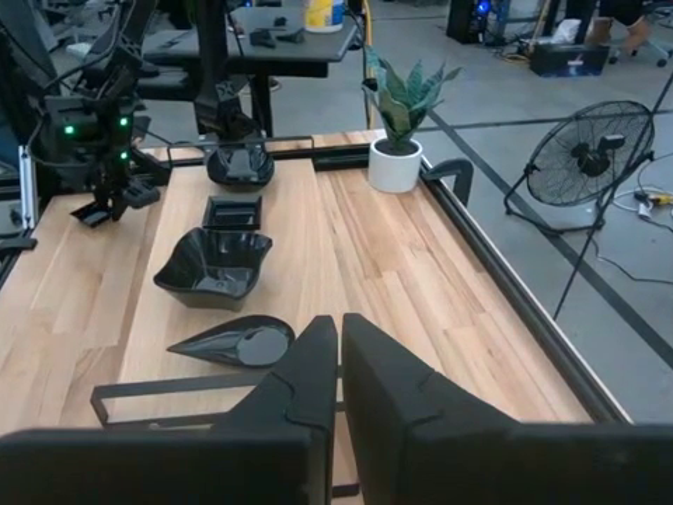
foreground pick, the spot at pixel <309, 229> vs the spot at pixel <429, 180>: spot at pixel <309, 229>
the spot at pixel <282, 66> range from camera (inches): 43.6
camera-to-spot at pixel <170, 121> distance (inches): 116.8
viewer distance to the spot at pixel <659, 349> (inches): 68.1
